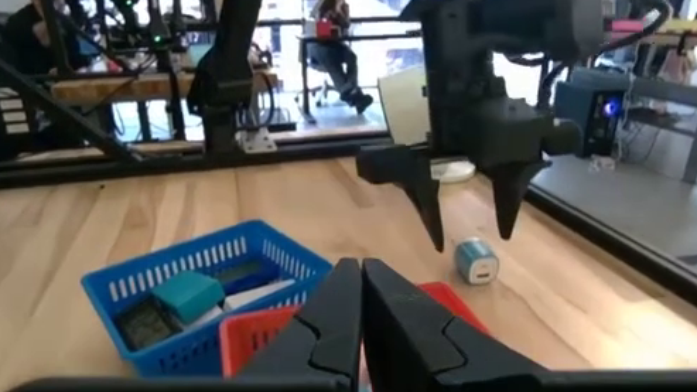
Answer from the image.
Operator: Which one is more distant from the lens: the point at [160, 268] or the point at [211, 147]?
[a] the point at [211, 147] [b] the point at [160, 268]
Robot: [a]
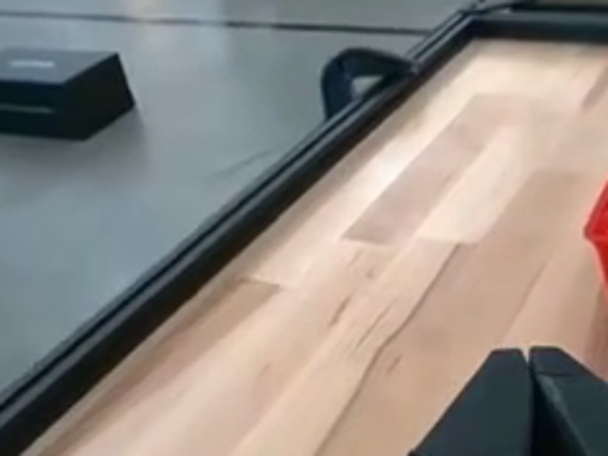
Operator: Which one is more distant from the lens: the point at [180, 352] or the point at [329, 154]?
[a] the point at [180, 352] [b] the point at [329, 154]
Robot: [b]
